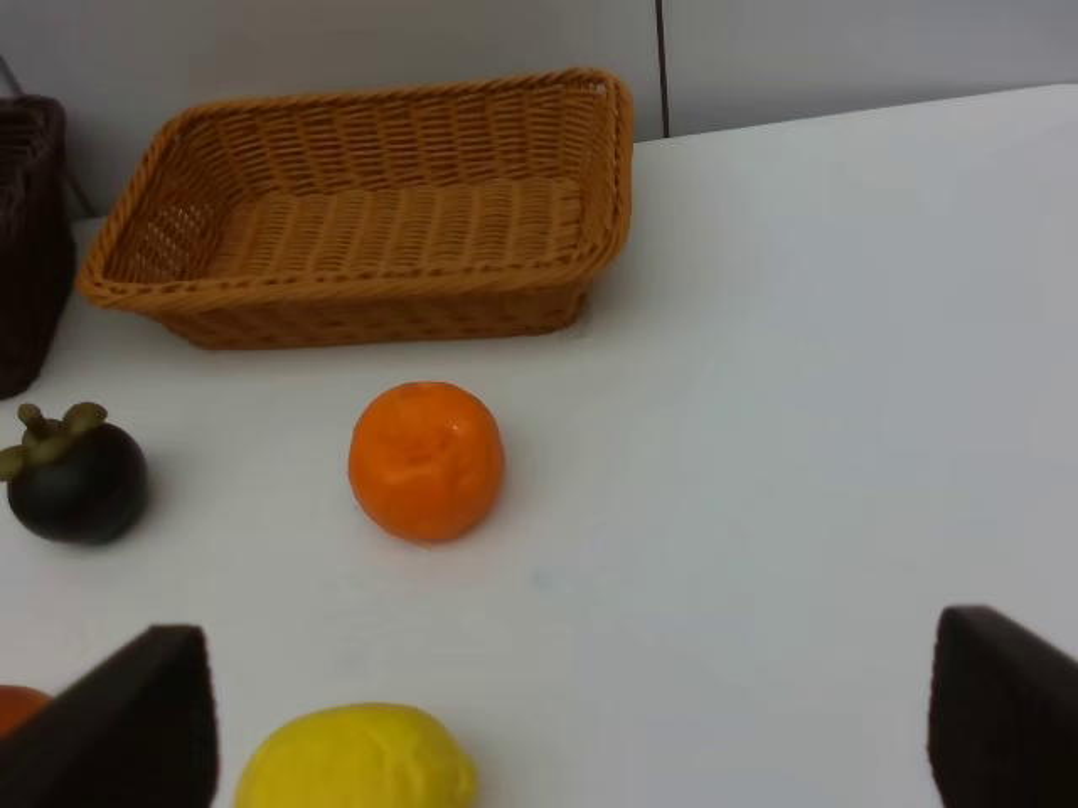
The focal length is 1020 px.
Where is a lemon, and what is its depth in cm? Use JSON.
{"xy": [357, 763], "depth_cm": 34.4}
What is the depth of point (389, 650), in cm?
43.7
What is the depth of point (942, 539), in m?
0.444
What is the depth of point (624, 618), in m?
0.435
